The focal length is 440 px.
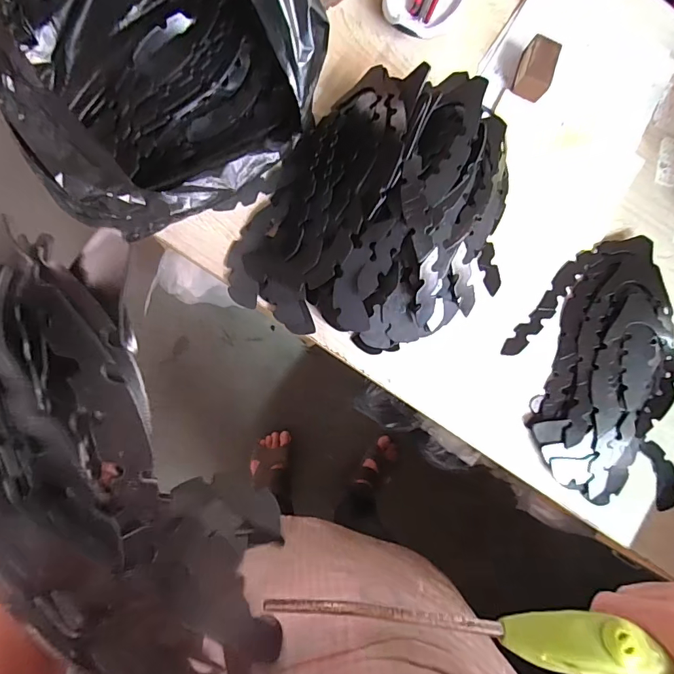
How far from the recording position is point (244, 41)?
0.447m

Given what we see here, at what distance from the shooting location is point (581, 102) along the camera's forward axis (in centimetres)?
58.9

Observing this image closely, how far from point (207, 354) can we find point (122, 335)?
95.6 cm

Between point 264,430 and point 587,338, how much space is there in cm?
83.9

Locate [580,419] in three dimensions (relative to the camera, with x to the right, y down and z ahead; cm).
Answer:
(29.3, 9.9, 53.1)

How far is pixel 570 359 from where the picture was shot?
54.3 centimetres

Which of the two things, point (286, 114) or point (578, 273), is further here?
point (578, 273)

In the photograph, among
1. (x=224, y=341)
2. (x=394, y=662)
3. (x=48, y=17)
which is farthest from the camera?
(x=224, y=341)

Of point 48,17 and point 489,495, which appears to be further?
point 489,495

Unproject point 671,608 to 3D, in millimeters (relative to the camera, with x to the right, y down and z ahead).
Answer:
(167, 136, 221)

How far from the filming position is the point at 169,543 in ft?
0.826

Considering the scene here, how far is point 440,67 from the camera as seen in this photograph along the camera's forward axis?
0.565m

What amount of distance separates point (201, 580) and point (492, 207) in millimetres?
473

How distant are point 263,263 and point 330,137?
163mm

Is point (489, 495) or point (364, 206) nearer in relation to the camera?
point (364, 206)

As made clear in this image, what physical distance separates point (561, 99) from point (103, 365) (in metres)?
0.650

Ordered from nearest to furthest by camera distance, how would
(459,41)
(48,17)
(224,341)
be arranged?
(48,17), (459,41), (224,341)

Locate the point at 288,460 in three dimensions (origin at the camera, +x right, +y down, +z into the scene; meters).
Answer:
(-0.127, 0.326, 1.166)

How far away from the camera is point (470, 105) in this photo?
0.452 m

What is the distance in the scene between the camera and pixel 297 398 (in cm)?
117.4

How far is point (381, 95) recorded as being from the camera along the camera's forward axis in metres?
0.484

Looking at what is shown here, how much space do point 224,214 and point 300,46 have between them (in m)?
0.195

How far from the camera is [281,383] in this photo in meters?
1.168
